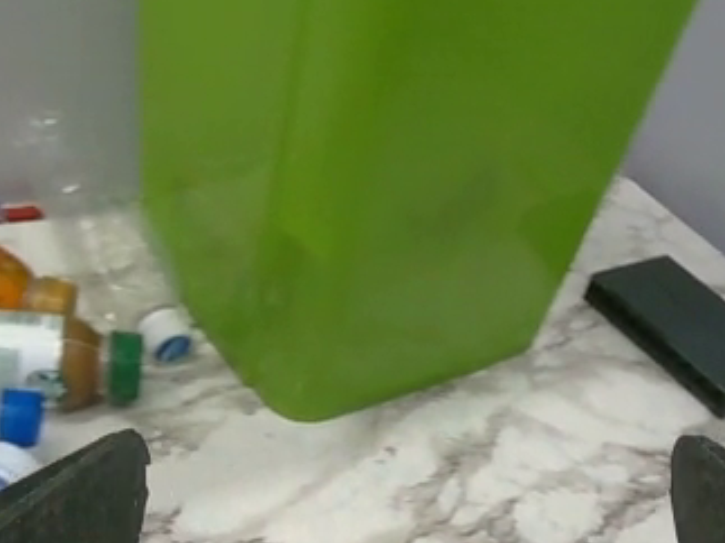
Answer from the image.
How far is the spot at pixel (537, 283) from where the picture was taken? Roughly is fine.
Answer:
The distance from the camera to the spot at pixel (537, 283) is 24 in.
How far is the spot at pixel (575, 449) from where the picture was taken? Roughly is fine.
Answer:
The distance from the camera to the spot at pixel (575, 449) is 23 in.
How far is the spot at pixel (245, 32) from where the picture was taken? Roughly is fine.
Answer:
The distance from the camera to the spot at pixel (245, 32) is 18 in.
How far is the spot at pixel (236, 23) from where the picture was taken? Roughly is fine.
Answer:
The distance from the camera to the spot at pixel (236, 23) is 18 in.
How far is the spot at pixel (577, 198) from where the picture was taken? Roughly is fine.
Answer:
The distance from the camera to the spot at pixel (577, 198) is 22 in.
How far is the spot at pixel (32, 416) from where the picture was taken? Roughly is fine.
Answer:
The distance from the camera to the spot at pixel (32, 416) is 18 in.
